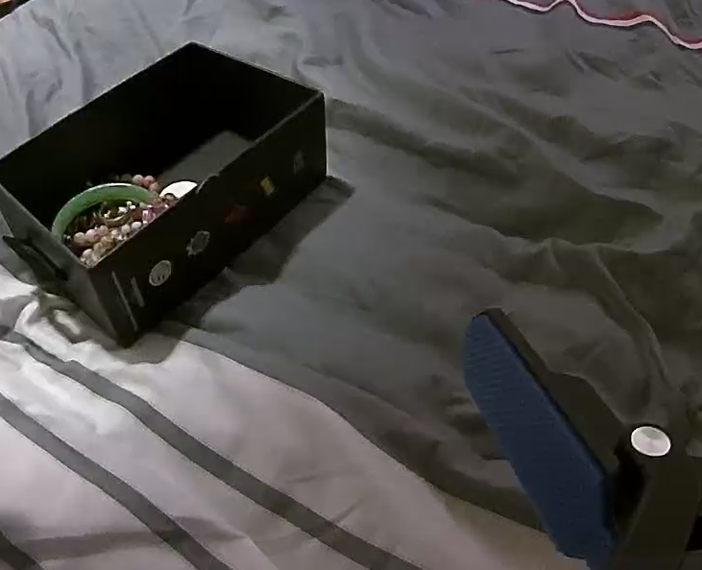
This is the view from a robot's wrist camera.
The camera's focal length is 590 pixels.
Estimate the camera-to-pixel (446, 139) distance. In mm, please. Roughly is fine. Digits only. 375
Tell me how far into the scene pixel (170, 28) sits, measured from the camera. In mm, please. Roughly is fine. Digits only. 427
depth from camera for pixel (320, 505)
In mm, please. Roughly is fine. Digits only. 236
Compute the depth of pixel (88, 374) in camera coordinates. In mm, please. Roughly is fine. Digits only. 271
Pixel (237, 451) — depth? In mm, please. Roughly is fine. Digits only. 250
